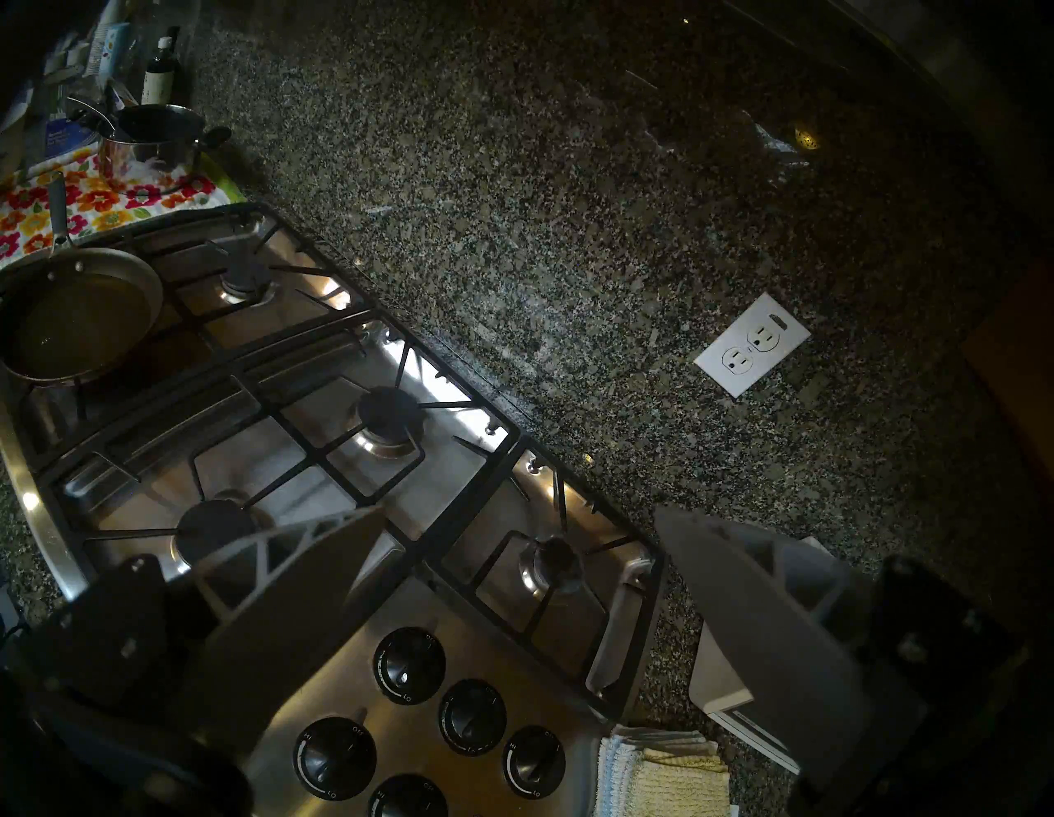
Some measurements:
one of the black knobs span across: 6.6 centimeters.
